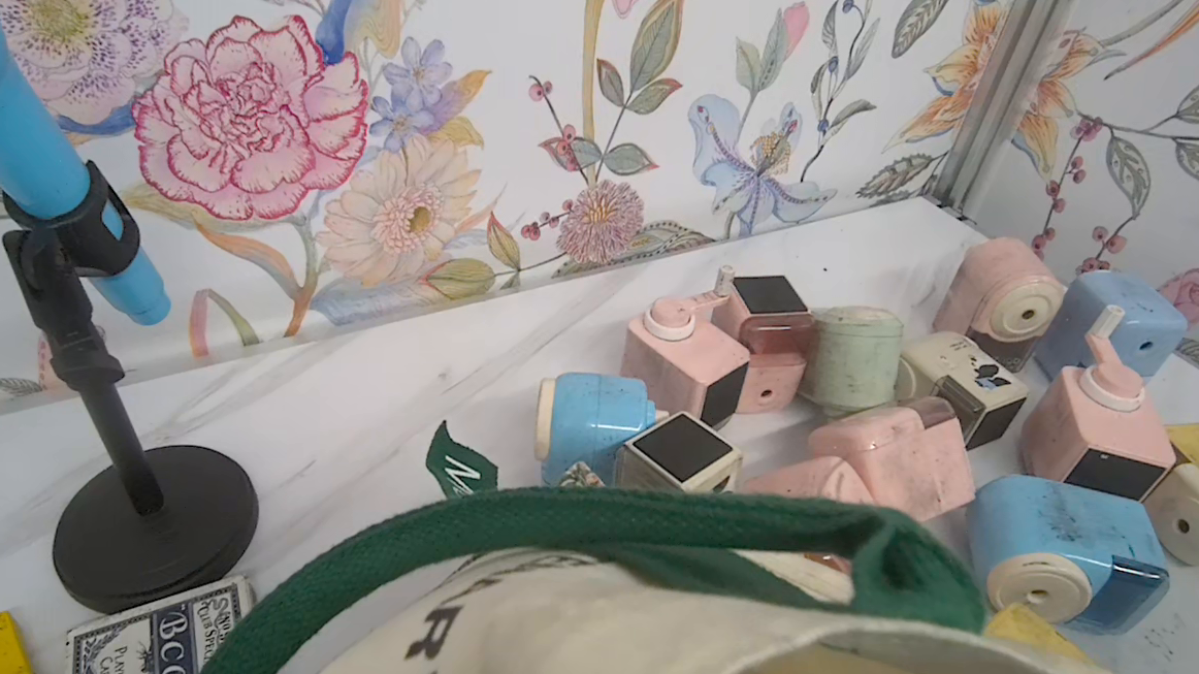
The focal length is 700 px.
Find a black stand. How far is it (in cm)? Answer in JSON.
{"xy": [155, 526], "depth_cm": 40.2}
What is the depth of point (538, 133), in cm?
56.7
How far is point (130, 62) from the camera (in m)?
0.428
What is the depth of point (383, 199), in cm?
54.6
